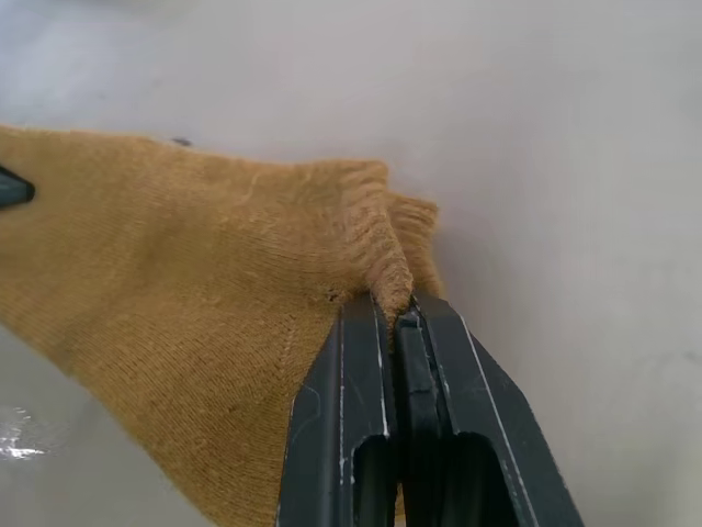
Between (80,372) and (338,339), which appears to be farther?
(80,372)

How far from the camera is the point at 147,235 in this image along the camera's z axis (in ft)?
0.397

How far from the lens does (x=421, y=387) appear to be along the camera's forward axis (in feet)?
0.210

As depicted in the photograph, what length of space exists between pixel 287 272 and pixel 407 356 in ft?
0.146

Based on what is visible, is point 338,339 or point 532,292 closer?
point 338,339

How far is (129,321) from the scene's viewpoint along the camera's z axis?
10.8 centimetres

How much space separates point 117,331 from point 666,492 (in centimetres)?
12.9

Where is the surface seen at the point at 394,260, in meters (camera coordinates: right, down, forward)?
(0.010, 0.000, 0.091)

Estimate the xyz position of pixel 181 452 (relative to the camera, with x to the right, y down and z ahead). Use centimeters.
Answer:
(-3.3, 3.9, 8.8)

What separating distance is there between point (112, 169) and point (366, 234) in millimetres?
86

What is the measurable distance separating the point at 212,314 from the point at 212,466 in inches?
1.36

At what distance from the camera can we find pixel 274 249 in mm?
107

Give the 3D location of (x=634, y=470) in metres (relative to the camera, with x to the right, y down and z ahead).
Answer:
(0.063, 0.045, 0.093)

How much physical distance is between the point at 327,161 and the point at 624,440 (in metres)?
0.095

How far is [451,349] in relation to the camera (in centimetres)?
6.8

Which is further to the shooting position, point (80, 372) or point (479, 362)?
point (80, 372)

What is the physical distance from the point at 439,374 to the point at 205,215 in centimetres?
8.0

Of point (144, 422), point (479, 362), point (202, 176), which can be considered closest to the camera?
point (479, 362)

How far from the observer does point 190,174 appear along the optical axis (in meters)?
0.126

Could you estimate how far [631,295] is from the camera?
0.364 ft

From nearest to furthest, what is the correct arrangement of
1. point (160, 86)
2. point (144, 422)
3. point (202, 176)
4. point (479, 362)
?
point (479, 362) < point (144, 422) < point (202, 176) < point (160, 86)

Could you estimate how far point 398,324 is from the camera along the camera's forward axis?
76 millimetres

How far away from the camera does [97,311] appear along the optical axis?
0.112 metres
